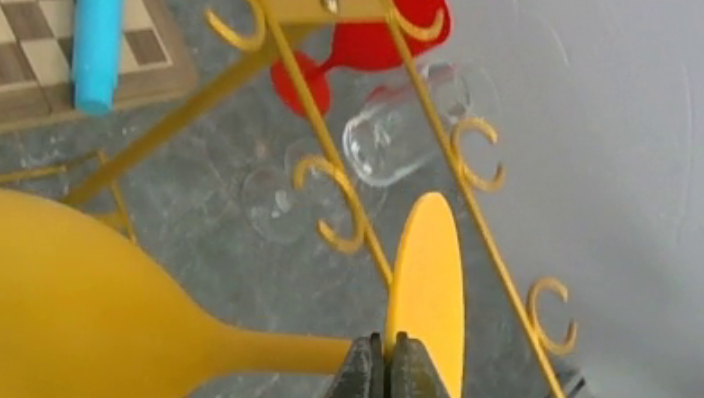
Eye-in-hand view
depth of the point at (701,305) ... 83 centimetres
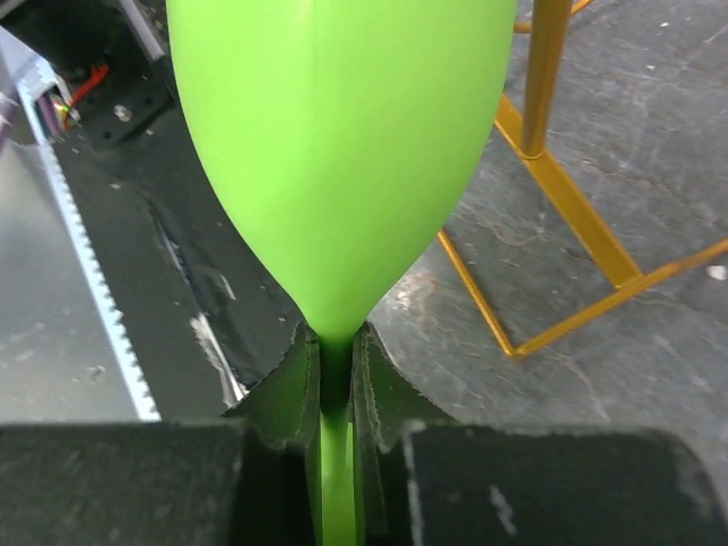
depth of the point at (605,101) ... 26 centimetres
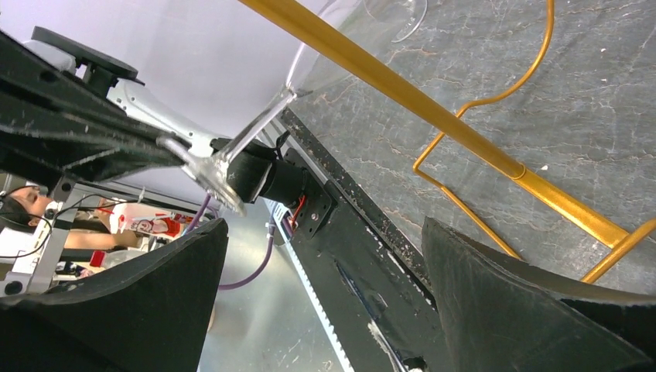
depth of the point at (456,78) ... 36 centimetres
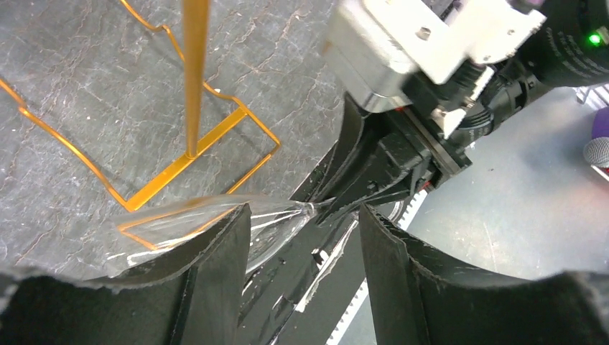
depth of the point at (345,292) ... 37 centimetres
